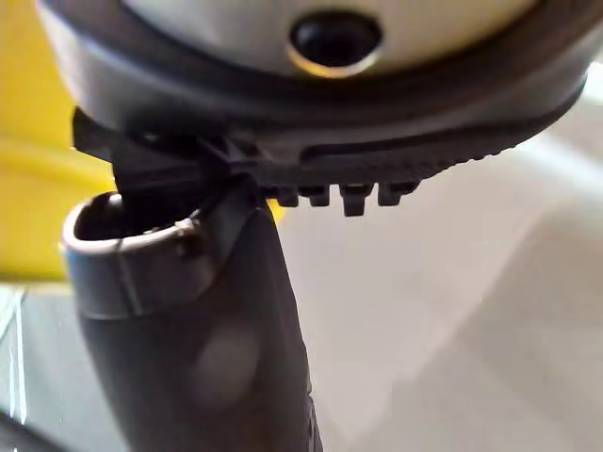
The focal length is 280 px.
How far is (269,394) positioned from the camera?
2.90 inches

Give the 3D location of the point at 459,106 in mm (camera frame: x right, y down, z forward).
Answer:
(30, -25, 57)

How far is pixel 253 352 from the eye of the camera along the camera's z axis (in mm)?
64

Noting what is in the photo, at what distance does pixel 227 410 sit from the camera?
0.065 m

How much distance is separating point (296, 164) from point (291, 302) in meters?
0.044

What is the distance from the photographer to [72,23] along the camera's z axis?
0.049m

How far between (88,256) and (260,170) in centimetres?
4.0

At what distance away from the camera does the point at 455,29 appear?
0.049 m

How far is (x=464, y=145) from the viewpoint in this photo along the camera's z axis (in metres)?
0.064

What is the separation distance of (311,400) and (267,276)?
0.234 feet

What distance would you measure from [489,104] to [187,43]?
0.195ft

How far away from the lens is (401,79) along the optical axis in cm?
5.6

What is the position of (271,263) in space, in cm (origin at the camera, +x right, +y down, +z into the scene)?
(-0.9, 0.8, 7.1)

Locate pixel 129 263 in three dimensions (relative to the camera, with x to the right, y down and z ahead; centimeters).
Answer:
(-2.8, 0.5, 4.5)

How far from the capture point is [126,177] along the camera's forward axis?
0.065 metres

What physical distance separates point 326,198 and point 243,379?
7.2cm

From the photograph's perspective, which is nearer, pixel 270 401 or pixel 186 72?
pixel 186 72

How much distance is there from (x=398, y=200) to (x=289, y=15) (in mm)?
80

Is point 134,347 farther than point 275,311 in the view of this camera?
No

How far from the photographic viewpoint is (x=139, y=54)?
52 mm
